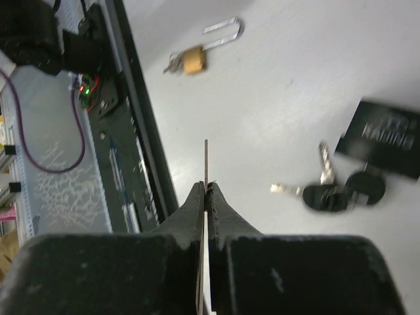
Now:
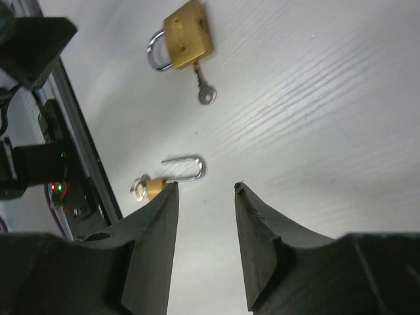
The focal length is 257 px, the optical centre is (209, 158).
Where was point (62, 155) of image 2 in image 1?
[100, 49]
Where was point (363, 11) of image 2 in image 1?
out of view
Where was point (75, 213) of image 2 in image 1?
[102, 106]
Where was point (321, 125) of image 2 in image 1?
out of view
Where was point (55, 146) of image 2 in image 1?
[95, 41]
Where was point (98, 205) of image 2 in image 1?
[126, 97]
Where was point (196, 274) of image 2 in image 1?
[220, 134]
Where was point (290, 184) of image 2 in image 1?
[323, 15]
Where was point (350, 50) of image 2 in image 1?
out of view
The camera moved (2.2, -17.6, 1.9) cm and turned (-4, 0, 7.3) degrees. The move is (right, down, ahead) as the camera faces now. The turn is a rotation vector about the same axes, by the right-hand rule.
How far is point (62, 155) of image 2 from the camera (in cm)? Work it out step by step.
Match in image 1: (100, 49)
Lens distortion: small
Without the rotation = (100, 49) rotated by (4, 0, -7.3) degrees = (82, 43)
Shift in y = 43 - 155 = -112 px
Pixels from centre = 43 - 158 = -115 px
Depth = (focal length * move down - pixels from centre * move ahead) / shift = (257 * (-17.6) - (-115) * 1.9) / (-112) = (-4523.2 - (-218.5)) / (-112) = -4304.7 / (-112) = 38.4 cm
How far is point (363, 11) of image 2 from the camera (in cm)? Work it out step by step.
Match in image 1: out of view, so can't triangulate
Depth ~ 15.5 cm
